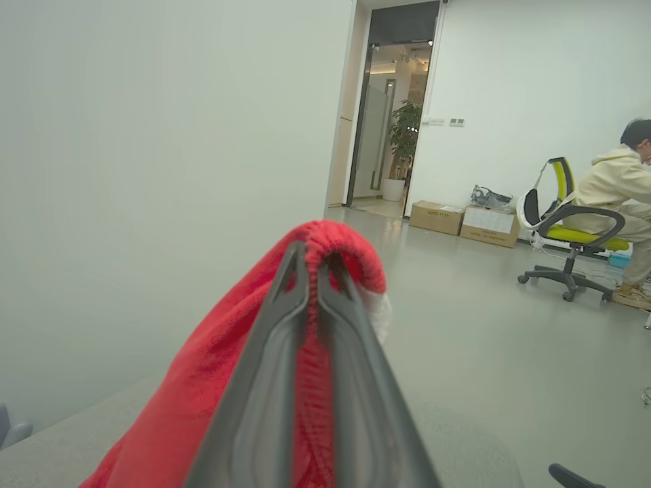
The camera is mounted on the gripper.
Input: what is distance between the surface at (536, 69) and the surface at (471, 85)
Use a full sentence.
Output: The distance separating the surface at (536, 69) and the surface at (471, 85) is roughly 561 mm.
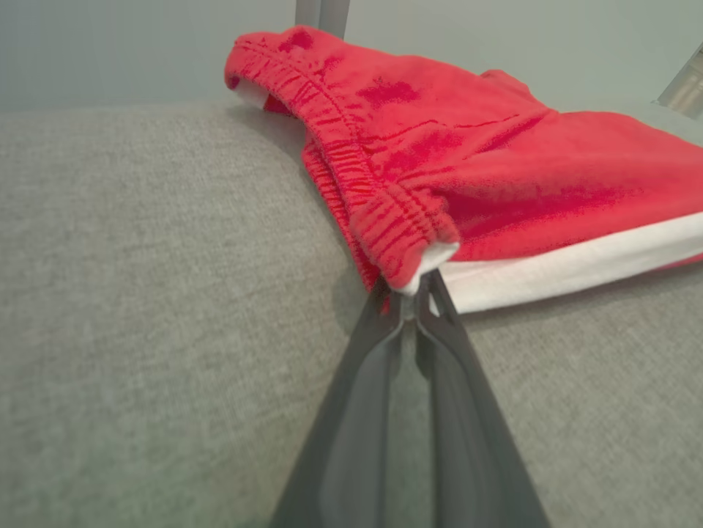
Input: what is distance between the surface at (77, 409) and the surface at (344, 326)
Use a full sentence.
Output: The distance separating the surface at (77, 409) and the surface at (344, 326) is roughly 59 mm.
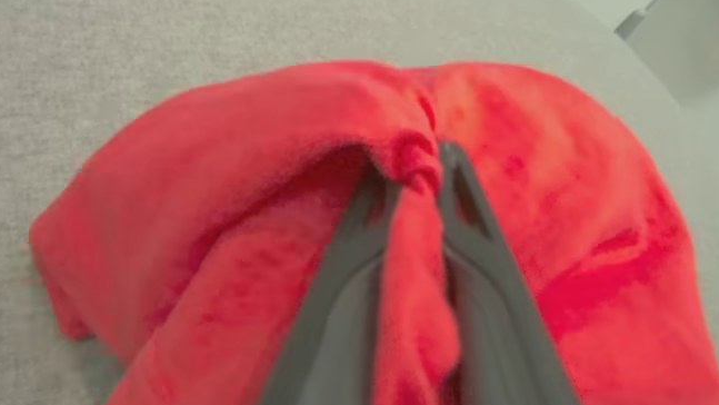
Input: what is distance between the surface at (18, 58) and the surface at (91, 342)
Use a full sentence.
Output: The distance separating the surface at (18, 58) and the surface at (91, 342) is roughly 108 mm.
